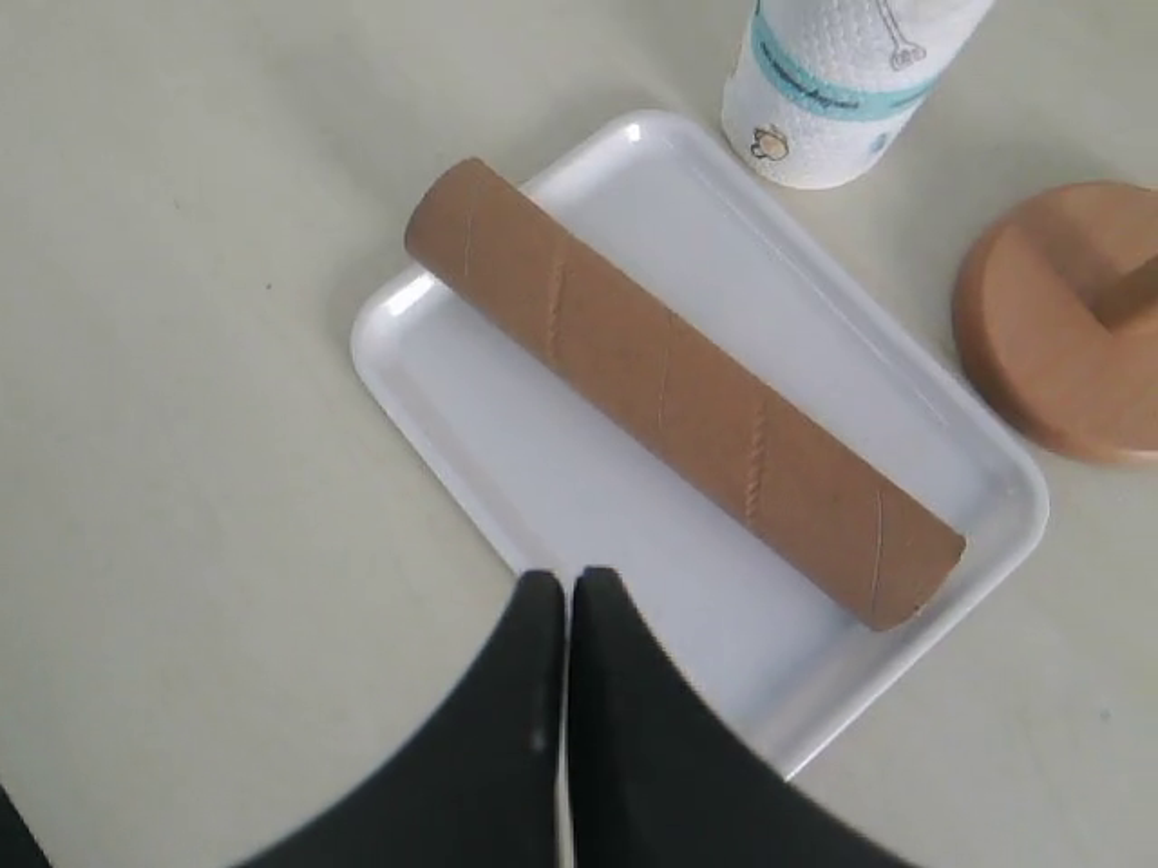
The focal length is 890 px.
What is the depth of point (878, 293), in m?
0.408
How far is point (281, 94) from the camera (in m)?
0.435
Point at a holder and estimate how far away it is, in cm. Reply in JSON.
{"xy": [1068, 328], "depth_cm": 38.2}
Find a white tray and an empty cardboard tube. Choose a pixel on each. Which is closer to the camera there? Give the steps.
White tray: pixel (525, 489), depth ≈ 37.9 cm
Empty cardboard tube: pixel (679, 389), depth ≈ 34.1 cm
Compare the depths: 34.1 < 37.9
Closer to the camera: empty cardboard tube
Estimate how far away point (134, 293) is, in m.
0.405
